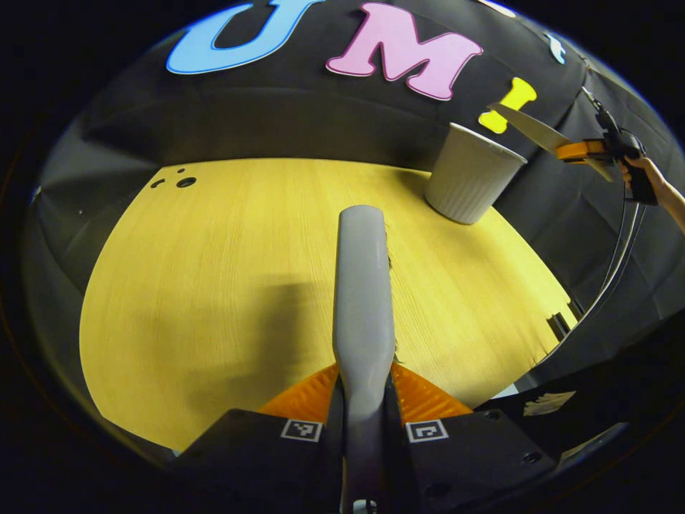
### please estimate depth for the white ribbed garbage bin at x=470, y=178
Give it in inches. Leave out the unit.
16.0

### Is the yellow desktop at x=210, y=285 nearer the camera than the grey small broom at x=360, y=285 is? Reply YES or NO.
NO

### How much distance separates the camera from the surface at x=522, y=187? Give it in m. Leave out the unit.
0.615

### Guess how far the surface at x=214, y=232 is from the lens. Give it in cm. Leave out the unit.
33.5

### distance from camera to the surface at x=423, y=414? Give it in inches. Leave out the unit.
2.8

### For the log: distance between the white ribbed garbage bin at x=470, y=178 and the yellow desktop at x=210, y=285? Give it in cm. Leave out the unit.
52.4

